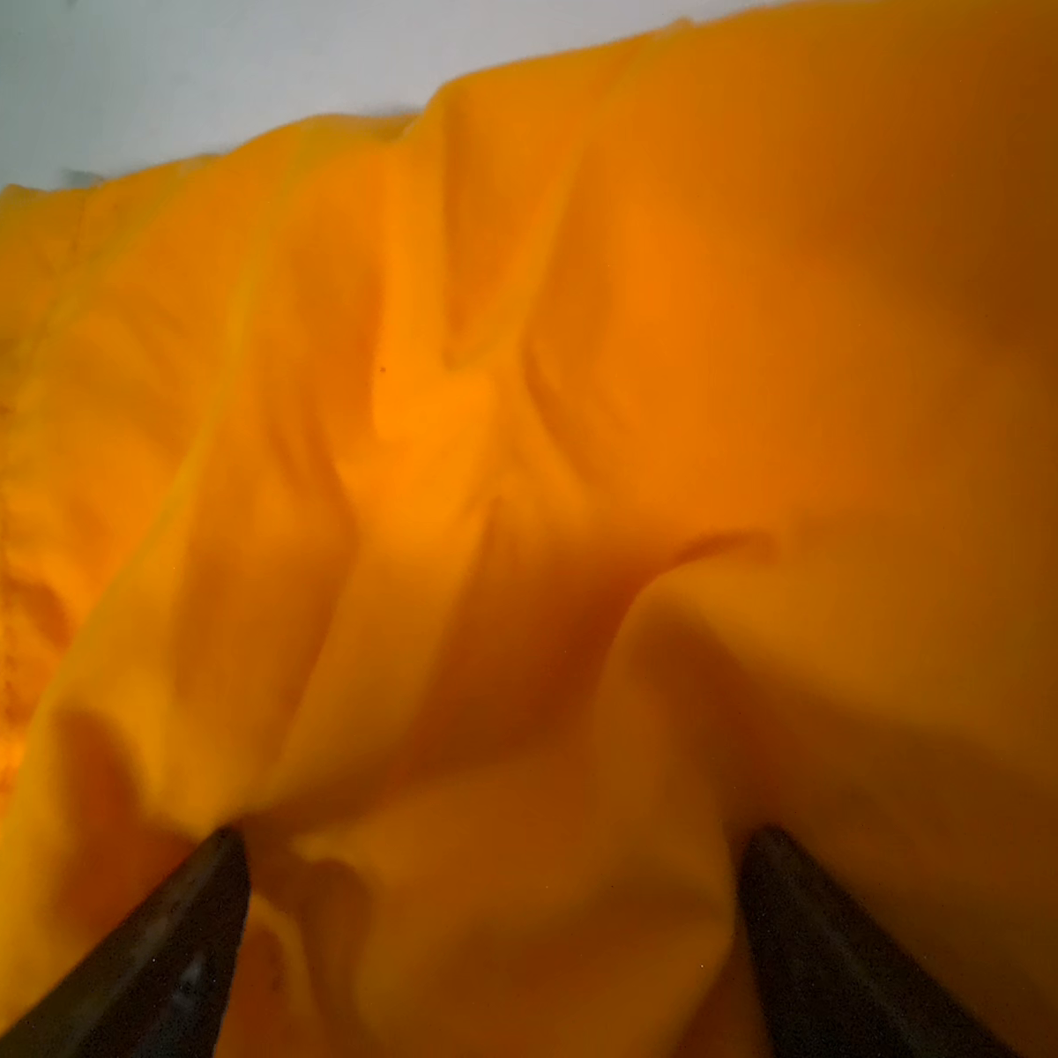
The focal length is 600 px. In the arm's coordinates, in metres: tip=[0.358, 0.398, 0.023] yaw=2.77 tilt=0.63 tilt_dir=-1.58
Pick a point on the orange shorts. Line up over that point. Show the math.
Orange shorts: at (478, 412)
Where the gripper would land: (489, 858)
Error right in the image ≈ 0.001 m
Error up in the image ≈ 0.066 m
Image right, in the arm's axes = (cos(yaw), sin(yaw)) = (cos(2.77), sin(2.77)) = (-0.932, 0.363)
Image up, in the arm's axes = (-sin(yaw), cos(yaw)) = (-0.363, -0.932)
Move = error right × image right + error up × image up = 0.001 × (-0.932, 0.363) + 0.066 × (-0.363, -0.932) = (-0.025, -0.061) m
New position = tip + move = (0.358, 0.398) + (-0.025, -0.061) = (0.333, 0.337) m
Length of the move = √((-0.025)² + (-0.061)²) = 0.066 m
Lined up to begin with (within 0.02 m)? 0.066 ≥ 0.02, so no
